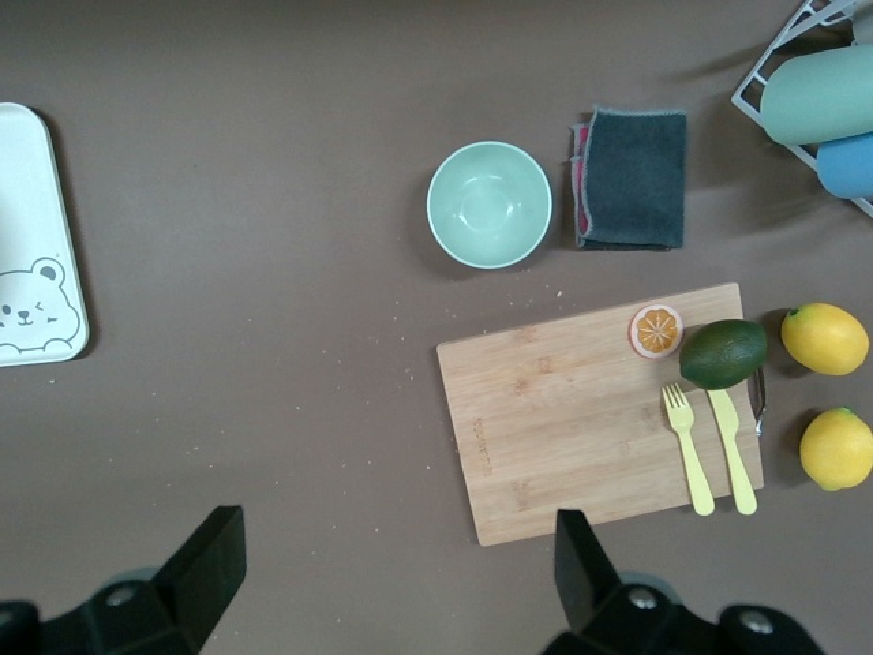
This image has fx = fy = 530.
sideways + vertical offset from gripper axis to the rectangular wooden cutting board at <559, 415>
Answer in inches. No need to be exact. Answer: 6 in right, 3 in down
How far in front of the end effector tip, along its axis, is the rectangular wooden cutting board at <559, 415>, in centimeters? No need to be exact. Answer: 40 cm
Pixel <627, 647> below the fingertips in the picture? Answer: yes
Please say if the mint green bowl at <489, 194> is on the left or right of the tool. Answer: right
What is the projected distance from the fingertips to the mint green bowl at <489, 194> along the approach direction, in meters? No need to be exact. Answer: 0.40 m
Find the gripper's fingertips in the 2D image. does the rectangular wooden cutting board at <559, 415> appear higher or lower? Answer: higher
